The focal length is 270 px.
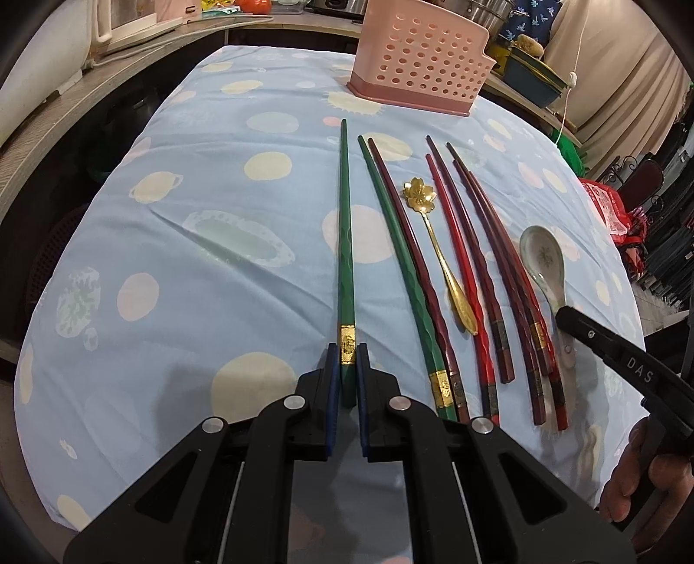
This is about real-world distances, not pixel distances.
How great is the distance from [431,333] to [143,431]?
160mm

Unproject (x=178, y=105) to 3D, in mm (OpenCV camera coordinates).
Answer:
(-193, -201, 208)

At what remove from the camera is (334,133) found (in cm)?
21.3

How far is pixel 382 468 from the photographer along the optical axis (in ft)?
0.341

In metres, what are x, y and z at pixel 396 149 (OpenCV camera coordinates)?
(0.045, -0.120, 0.219)

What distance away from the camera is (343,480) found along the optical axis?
9.8cm

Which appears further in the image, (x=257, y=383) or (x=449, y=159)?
(x=449, y=159)

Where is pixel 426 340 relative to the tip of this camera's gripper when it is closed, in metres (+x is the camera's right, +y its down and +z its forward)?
(0.043, -0.003, 0.007)

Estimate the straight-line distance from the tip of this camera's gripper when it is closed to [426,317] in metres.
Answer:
0.048

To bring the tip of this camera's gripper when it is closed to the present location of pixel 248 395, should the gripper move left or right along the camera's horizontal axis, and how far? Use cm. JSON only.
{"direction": "left", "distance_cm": 4.5}

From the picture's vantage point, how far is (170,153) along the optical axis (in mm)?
169

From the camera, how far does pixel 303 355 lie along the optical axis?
123 mm

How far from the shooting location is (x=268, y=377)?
4.52 inches

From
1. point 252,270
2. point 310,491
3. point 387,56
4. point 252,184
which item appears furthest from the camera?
point 387,56

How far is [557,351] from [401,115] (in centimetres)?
28.5

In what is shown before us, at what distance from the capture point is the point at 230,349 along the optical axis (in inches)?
4.60

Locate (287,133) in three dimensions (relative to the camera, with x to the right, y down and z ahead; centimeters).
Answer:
(-5.2, -12.8, 20.2)

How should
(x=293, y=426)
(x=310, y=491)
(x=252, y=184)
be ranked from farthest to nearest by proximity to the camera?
(x=252, y=184)
(x=310, y=491)
(x=293, y=426)

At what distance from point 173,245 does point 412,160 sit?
0.201 metres

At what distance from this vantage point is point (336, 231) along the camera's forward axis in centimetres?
16.1

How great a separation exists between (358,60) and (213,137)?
0.642 ft

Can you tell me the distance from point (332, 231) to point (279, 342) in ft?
0.241

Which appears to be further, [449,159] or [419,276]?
[449,159]

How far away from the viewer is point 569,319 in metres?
0.150

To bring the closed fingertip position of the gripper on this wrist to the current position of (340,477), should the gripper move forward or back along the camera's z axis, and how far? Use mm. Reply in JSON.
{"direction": "back", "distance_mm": 32}

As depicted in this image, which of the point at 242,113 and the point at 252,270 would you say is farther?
the point at 242,113

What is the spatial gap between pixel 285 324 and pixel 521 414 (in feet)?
0.508
